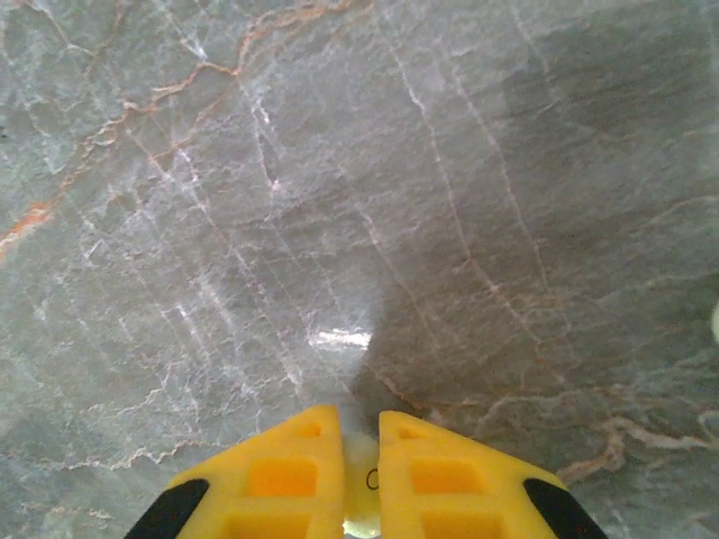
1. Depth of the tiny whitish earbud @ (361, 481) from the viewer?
3.5 inches
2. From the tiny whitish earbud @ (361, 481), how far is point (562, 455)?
1.6 inches
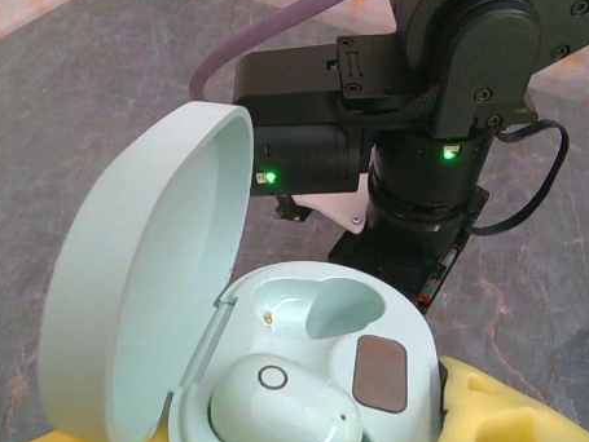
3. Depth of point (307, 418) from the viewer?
2.6 inches
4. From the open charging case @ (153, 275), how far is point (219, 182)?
1.0 inches
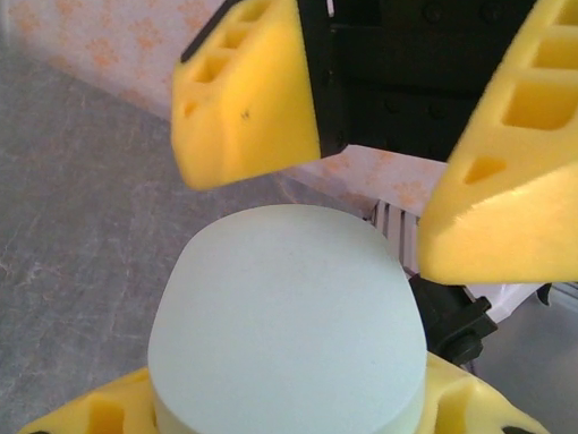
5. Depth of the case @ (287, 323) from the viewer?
2.5 inches
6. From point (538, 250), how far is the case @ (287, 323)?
1.8 inches
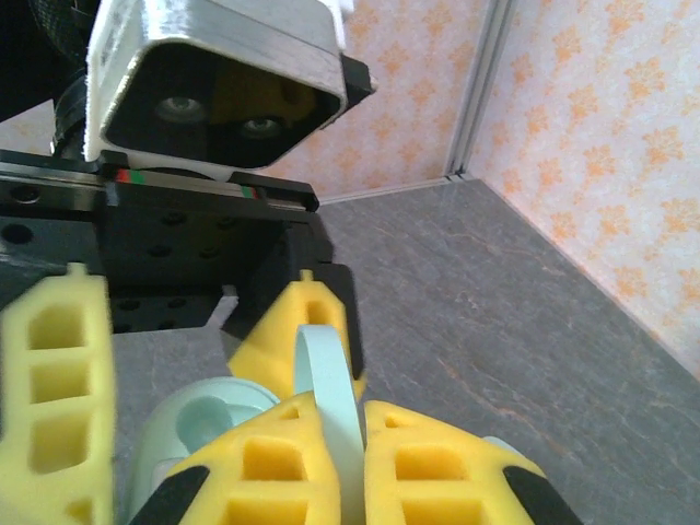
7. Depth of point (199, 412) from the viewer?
4.5 inches
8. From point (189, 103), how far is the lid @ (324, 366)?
2.4 inches
